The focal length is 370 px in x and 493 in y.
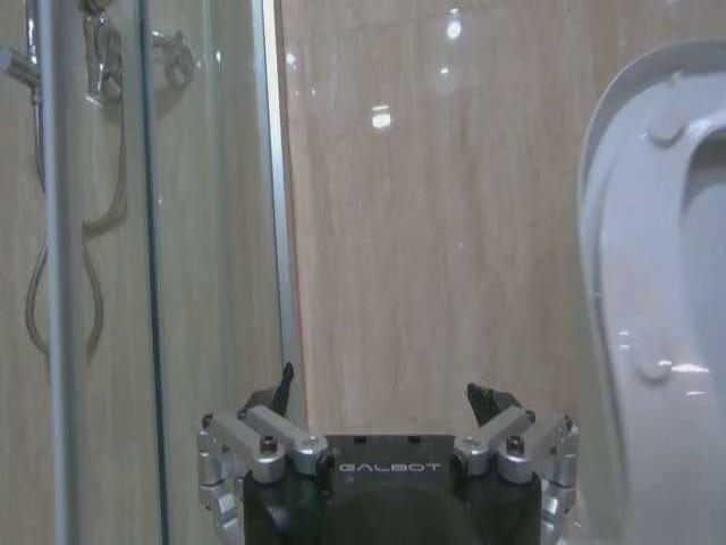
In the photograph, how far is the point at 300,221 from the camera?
26.67 inches

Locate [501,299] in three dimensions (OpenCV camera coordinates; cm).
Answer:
(24.0, 3.0, 63.7)

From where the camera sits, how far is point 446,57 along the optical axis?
694 mm

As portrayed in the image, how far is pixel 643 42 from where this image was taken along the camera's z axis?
0.666m

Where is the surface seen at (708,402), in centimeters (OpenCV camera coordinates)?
(30.1, 8.3, 31.6)

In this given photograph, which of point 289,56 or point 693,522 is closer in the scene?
point 693,522

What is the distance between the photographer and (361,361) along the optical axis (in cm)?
63.8

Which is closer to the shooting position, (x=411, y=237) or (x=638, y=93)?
(x=638, y=93)

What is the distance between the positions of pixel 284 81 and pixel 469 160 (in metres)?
0.368

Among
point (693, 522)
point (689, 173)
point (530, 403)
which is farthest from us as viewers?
point (530, 403)

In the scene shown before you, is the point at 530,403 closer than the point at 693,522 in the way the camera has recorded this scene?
No

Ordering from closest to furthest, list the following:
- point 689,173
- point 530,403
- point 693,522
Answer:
1. point 693,522
2. point 689,173
3. point 530,403

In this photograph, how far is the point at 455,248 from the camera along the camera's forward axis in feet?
2.140

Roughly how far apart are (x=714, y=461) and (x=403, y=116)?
22.06 inches

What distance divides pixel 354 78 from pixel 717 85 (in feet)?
1.742

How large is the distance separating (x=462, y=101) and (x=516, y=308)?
0.302 m

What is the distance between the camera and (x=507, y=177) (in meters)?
0.660

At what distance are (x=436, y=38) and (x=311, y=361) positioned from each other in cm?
51.3

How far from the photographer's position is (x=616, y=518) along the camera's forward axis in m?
0.322

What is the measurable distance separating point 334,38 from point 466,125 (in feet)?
0.948

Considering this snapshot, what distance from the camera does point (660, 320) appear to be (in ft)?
1.130

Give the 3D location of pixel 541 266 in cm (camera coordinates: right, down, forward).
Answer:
(31.1, -1.3, 64.0)

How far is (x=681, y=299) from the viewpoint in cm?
34.8
